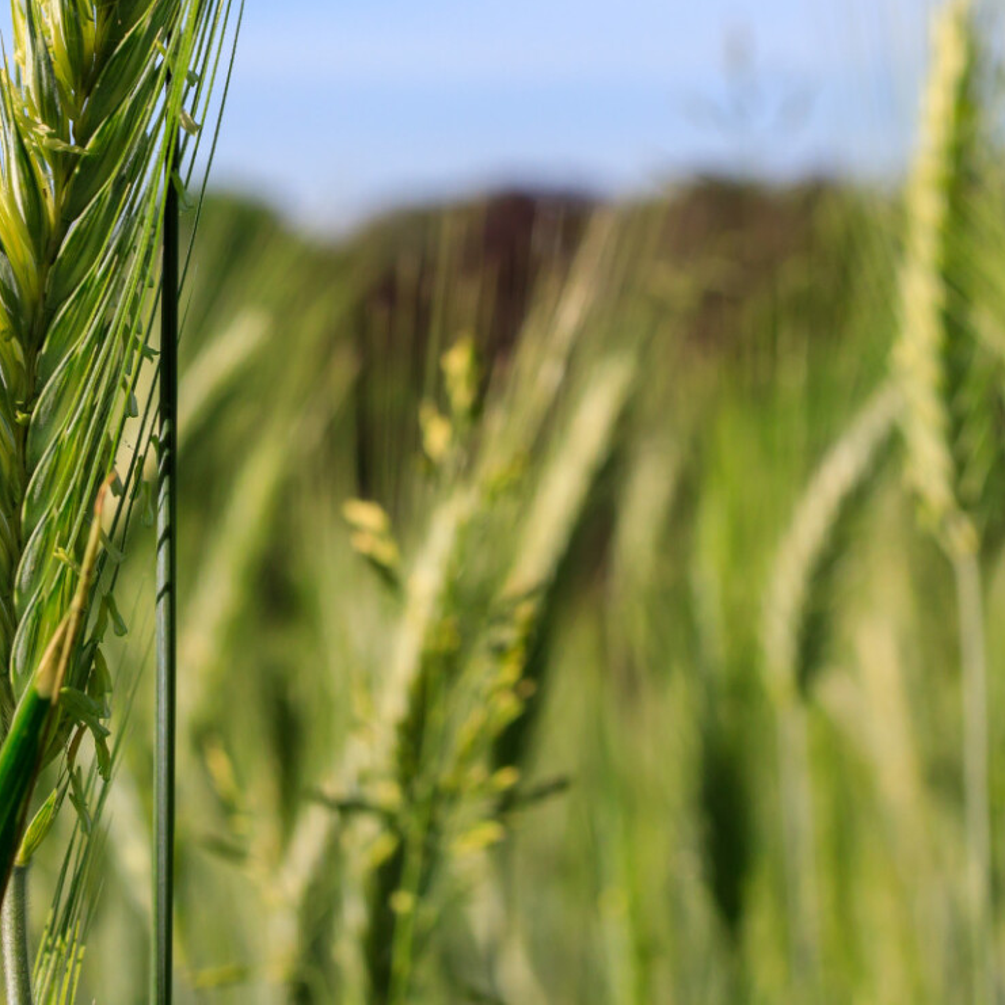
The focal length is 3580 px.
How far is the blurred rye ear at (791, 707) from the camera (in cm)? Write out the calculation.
Edges: (883, 380), (794, 988)
Actual size ≈ 9.1 cm
Apparent size = √((883 - 794)² + (988 - 380)²) = 614 px
Distance from the camera = focal length · actual size / apparent size = 3580 · 9.1 / 614 = 53.1 cm
